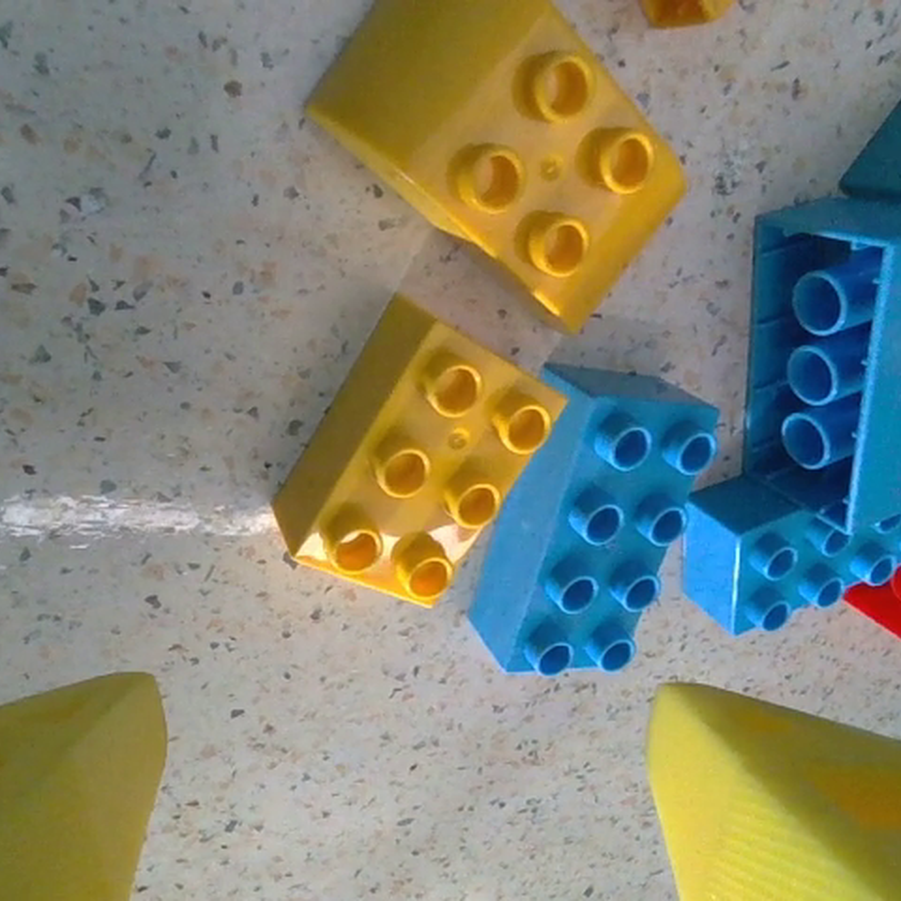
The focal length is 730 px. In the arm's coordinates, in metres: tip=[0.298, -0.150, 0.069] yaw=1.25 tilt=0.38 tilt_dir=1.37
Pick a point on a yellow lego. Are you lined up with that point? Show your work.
Yellow lego: at (423, 453)
Going straight down, the gripper lands at: (322, 559)
Gap right in the picture: about 0.018 m
Gap up in the picture: about 0.020 m
Picture right, in the arm's axes = (cos(yaw), sin(yaw)) = (cos(1.25), sin(1.25)) = (0.315, 0.949)
Picture up, in the arm's axes = (-sin(yaw), cos(yaw)) = (-0.949, 0.315)
Move = gap right * picture right + gap up * picture up = 0.018 * (0.315, 0.949) + 0.020 * (-0.949, 0.315) = (-0.013, 0.023) m
Target = tip + move = (0.298, -0.150) + (-0.013, 0.023) = (0.285, -0.127) m
Length of the move = sqrt((-0.013)^2 + 0.023^2) = 0.026 m
Lined up (within 0.02 m)? 0.026 >= 0.02, so no
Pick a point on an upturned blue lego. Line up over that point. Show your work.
Upturned blue lego: at (836, 359)
Going straight down, the gripper lands at: (322, 559)
Gap right in the picture: about 0.108 m
Gap up in the picture: about 0.025 m
Picture right, in the arm's axes = (cos(yaw), sin(yaw)) = (cos(1.25), sin(1.25)) = (0.315, 0.949)
Picture up, in the arm's axes = (-sin(yaw), cos(yaw)) = (-0.949, 0.315)
Move = gap right * picture right + gap up * picture up = 0.108 * (0.315, 0.949) + 0.025 * (-0.949, 0.315) = (0.010, 0.110) m
Target = tip + move = (0.298, -0.150) + (0.010, 0.110) = (0.308, -0.040) m
Length of the move = sqrt(0.010^2 + 0.110^2) = 0.110 m
Lined up already (within 0.02 m)? 0.110 >= 0.02, so no
